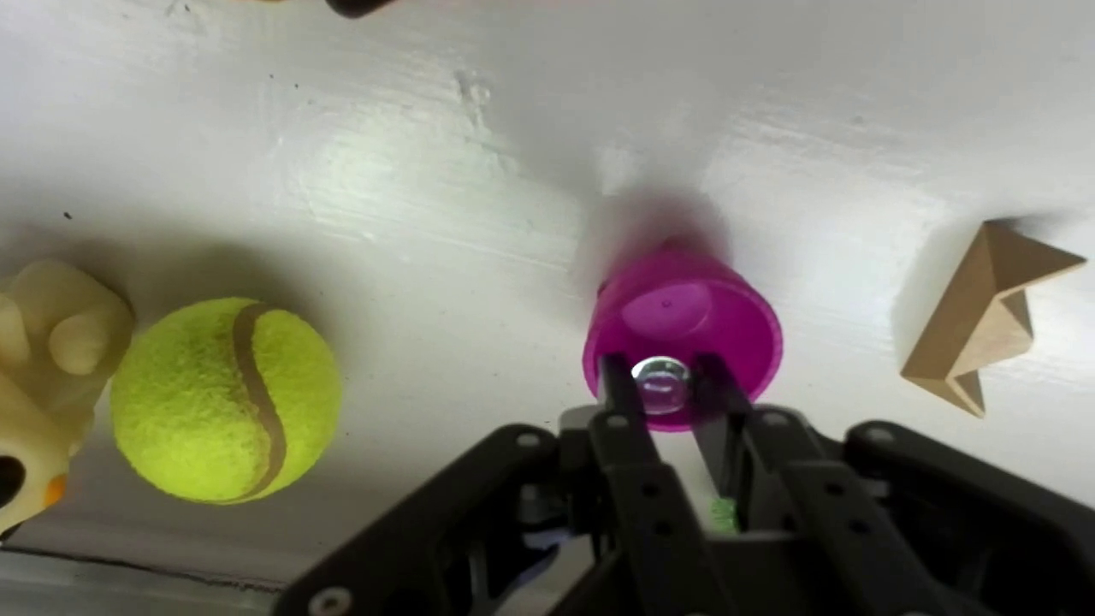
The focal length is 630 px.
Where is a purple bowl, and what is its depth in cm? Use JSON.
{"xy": [740, 328], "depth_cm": 19.8}
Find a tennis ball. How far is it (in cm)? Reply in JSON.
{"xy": [227, 400], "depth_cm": 17.3}
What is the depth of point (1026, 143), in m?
0.184
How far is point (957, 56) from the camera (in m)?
0.170
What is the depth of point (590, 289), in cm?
21.4
